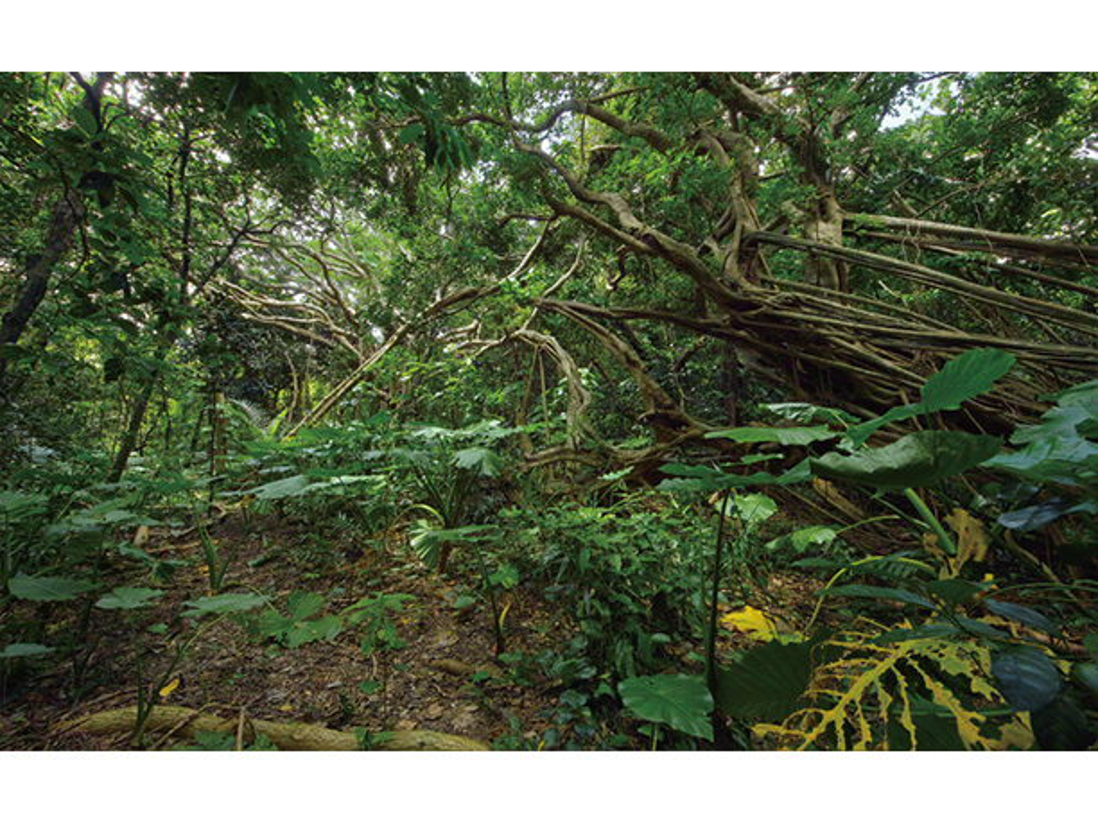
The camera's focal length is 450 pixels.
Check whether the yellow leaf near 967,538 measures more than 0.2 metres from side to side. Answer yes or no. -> no
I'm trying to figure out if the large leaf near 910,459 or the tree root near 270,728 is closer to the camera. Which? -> Of the large leaf near 910,459 and the tree root near 270,728, the camera is closer to the large leaf.
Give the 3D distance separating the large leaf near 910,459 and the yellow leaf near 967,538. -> The large leaf near 910,459 and the yellow leaf near 967,538 are 0.53 metres apart.
